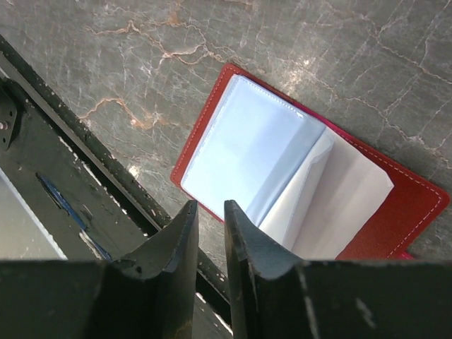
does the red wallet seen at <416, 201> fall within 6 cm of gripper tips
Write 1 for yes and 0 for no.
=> 0
